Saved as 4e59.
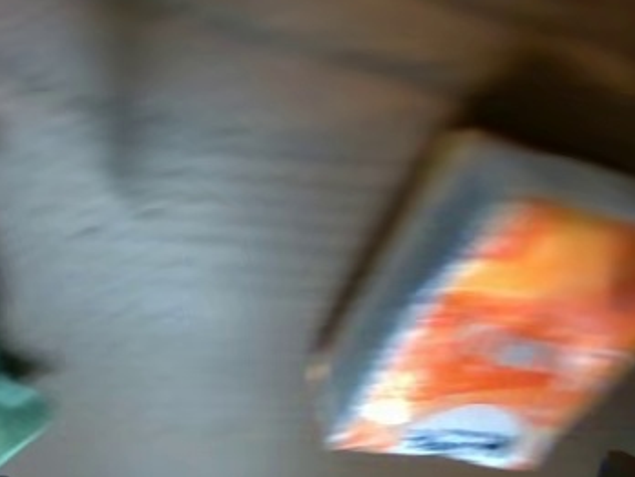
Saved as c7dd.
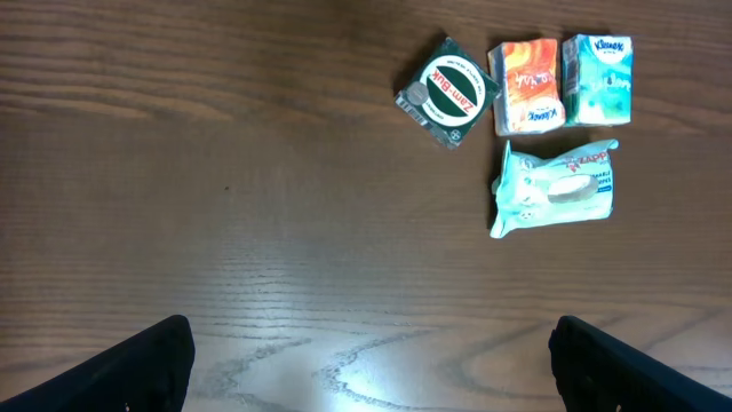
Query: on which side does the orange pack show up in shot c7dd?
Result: Right.
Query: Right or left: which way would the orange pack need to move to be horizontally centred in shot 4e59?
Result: Left.
